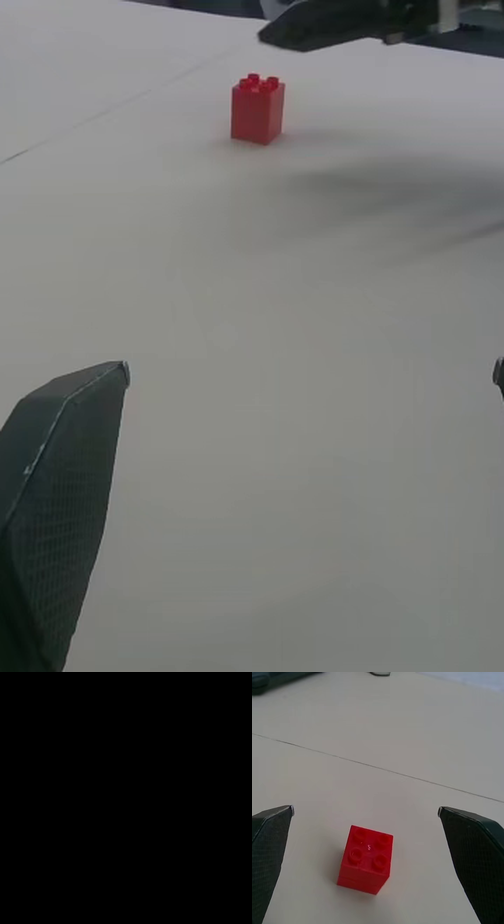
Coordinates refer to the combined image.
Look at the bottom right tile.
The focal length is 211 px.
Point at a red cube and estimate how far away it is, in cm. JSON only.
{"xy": [366, 859], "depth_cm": 13.1}
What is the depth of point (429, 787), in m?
0.24
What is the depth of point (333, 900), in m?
0.14
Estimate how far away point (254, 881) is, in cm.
6.3
